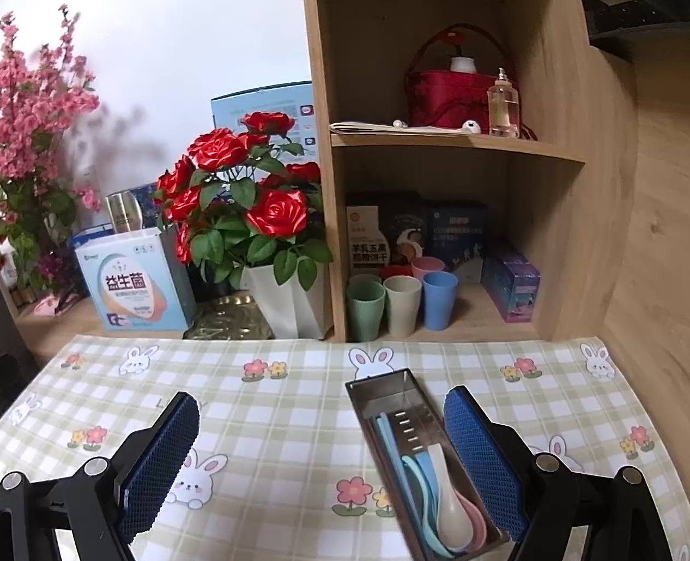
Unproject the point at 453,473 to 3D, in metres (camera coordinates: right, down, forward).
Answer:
(0.128, 0.215, 0.323)

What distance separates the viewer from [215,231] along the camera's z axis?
1.441ft

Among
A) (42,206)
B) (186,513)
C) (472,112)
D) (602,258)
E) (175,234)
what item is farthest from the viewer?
(42,206)

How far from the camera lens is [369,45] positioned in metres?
0.643

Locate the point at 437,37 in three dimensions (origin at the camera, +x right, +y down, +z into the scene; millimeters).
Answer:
(210, -529, 572)

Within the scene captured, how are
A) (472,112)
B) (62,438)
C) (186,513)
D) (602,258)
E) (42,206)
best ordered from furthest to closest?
(42,206)
(472,112)
(602,258)
(62,438)
(186,513)

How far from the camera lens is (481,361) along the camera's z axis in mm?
536

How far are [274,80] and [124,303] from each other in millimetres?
654

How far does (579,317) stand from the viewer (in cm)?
54.0

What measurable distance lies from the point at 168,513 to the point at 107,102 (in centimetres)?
107.2

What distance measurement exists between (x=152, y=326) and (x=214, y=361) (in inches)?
10.45

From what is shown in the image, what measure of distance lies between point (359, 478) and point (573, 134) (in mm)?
622

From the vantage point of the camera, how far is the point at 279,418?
447 mm

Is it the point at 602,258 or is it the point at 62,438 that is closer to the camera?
the point at 62,438

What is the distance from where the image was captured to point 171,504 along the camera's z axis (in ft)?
0.997

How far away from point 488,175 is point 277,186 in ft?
1.877

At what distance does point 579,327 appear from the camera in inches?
21.62

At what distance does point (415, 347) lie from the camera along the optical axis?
575mm

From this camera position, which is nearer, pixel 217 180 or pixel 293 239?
pixel 217 180

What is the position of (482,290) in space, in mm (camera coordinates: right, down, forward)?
(348, 21, 802)

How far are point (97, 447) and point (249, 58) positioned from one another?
888mm

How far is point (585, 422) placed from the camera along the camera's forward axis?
1.251ft
